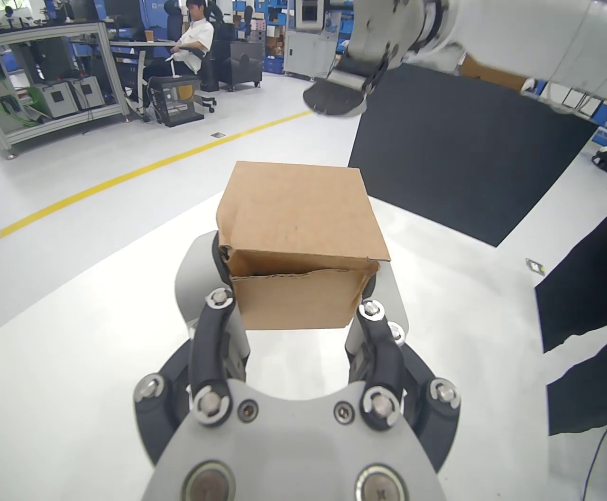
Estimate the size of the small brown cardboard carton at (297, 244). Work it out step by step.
Actual span ≈ 7.5 cm
Edges: (219, 246), (384, 243)
Span in pixels = sqrt((384 - 219)^2 + (246 - 243)^2) = 165 px
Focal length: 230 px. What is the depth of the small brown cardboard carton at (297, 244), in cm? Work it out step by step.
Depth = focal length * actual span / span in pixels = 230 * 7.5 / 165 = 10.5 cm
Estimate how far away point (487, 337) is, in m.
0.29
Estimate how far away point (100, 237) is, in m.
1.23
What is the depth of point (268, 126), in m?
2.69
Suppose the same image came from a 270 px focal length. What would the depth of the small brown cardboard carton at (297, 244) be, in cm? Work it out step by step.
Depth = focal length * actual span / span in pixels = 270 * 7.5 / 165 = 12.3 cm
